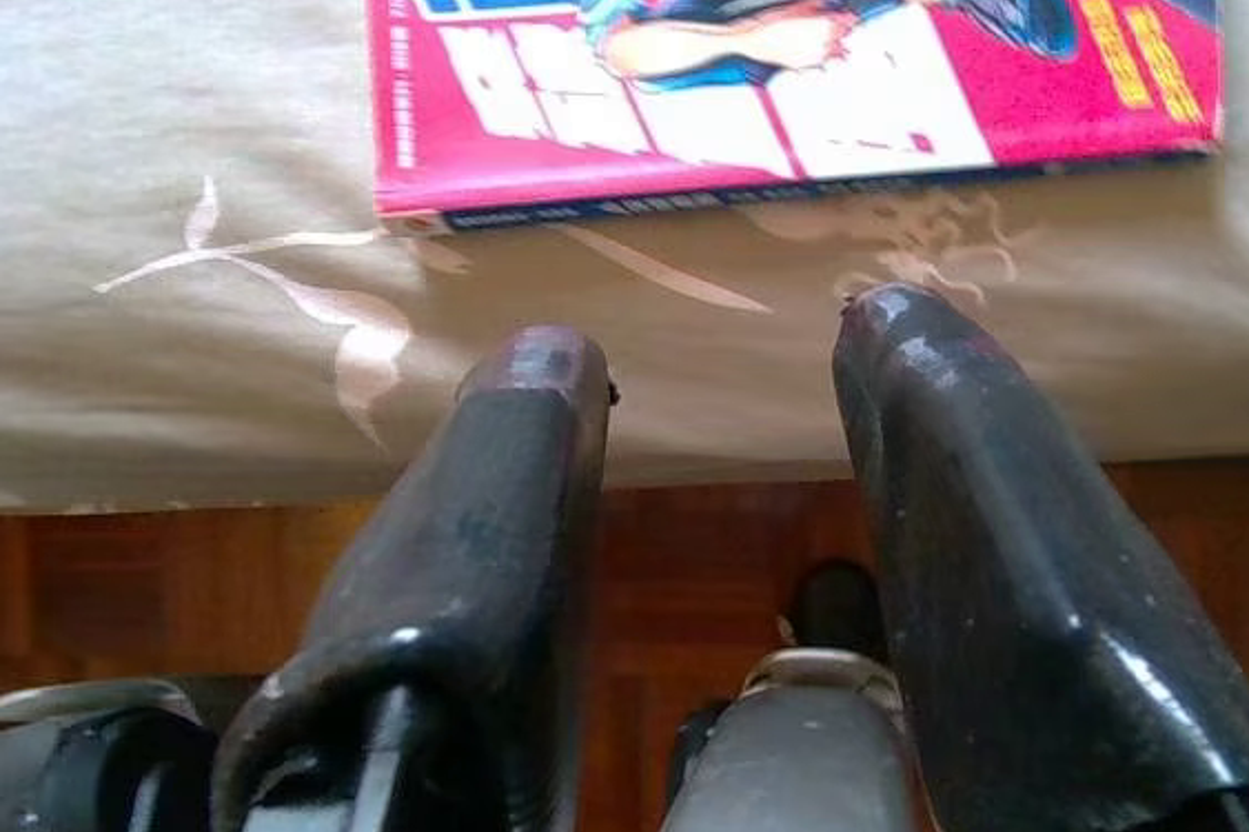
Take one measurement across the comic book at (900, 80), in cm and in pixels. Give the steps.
Actual span ~ 21.9 cm
Opposite edges: (373, 80), (1221, 80)
Span in pixels = 1221 - 373 = 848 px
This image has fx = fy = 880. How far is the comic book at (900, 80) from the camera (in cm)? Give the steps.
Distance from the camera = focal length * actual span / span in pixels = 880 * 21.9 / 848 = 22.7 cm
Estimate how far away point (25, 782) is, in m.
0.301
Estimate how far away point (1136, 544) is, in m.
0.061
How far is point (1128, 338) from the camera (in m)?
0.236
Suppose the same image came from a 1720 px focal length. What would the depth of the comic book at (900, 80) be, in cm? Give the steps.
Distance from the camera = focal length * actual span / span in pixels = 1720 * 21.9 / 848 = 44.4 cm
